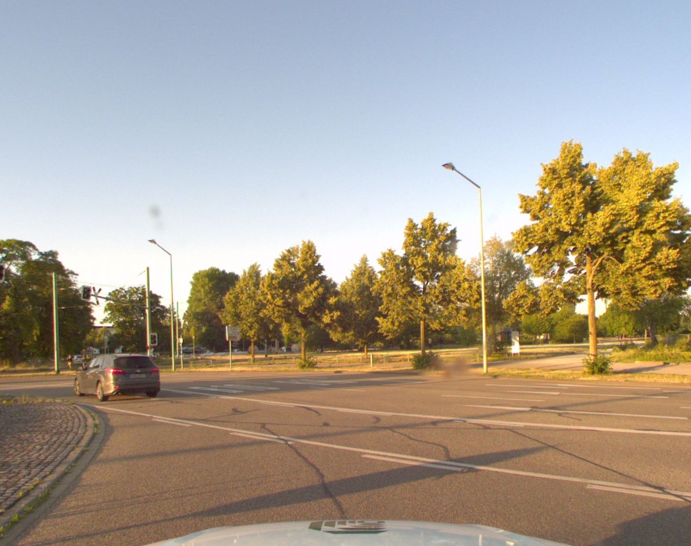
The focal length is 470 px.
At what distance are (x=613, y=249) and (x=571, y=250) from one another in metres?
1.72

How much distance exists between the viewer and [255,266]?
47483 mm

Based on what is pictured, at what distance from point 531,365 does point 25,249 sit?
51.9 meters

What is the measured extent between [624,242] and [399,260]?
1283 centimetres

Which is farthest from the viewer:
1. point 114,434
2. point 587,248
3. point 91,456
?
point 587,248

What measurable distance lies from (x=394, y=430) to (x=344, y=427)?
3.21 ft

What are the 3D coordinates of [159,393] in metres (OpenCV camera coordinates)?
(-6.14, 3.91, 14.91)

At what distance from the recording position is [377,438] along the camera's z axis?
7299 millimetres

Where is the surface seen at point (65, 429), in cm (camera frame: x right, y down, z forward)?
(-516, 284, 823)

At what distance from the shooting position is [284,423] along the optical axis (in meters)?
9.07

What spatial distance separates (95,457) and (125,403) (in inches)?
310

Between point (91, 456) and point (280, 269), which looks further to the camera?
point (280, 269)

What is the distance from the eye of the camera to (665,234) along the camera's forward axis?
18162 mm

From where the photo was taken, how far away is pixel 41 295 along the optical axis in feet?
178

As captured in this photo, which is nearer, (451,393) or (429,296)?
(451,393)

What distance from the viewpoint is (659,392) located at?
14.1 m

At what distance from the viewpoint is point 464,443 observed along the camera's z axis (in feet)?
22.1

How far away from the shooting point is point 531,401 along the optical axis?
12075mm

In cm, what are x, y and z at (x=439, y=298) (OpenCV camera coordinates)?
(538, 152, 2672)

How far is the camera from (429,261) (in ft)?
89.8

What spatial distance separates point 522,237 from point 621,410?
12848 mm

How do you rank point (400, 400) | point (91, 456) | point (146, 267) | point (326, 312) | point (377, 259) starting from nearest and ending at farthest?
point (91, 456) < point (400, 400) < point (377, 259) < point (326, 312) < point (146, 267)

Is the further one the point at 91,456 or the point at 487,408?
the point at 487,408
